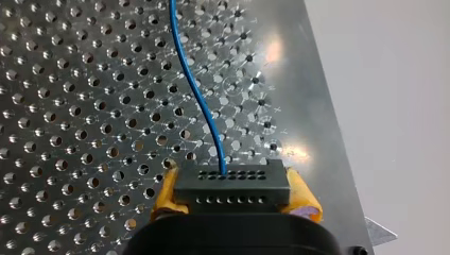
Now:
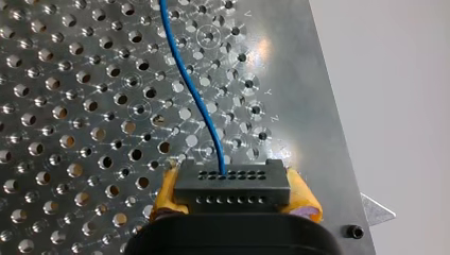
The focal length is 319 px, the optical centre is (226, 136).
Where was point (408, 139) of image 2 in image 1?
[408, 169]
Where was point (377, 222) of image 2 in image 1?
[380, 242]
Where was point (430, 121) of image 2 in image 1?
[428, 153]
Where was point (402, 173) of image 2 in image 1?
[403, 199]
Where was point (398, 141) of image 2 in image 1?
[399, 171]
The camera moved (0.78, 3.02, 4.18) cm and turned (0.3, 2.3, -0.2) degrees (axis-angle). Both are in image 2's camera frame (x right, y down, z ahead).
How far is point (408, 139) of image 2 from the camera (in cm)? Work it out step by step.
Same point in image 1: (408, 169)
Lens distortion: small
Without the rotation = (408, 169) rotated by (-0.3, -2.3, 0.2) degrees = (391, 171)
Disparity in y = 171 - 139 = 32 px
Pixels from centre = 171 - 136 = 35 px
Depth = (focal length × move down - pixels from centre × move ahead) / disparity = (319 × 3.02 - 35 × 4.18) / 32 = (963.38 - 146.3) / 32 = 817.08 / 32 = 25.5 cm
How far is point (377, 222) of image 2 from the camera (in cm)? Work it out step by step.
Same point in image 1: (380, 242)
Lens distortion: small
Without the rotation = (380, 242) rotated by (-0.3, -2.3, 0.2) degrees = (364, 242)
Disparity in y = 242 - 222 = 20 px
Pixels from centre = 242 - 136 = 106 px
Depth = (focal length × move down - pixels from centre × move ahead) / disparity = (319 × 3.02 - 106 × 4.18) / 20 = (963.38 - 443.08) / 20 = 520.3 / 20 = 26.0 cm
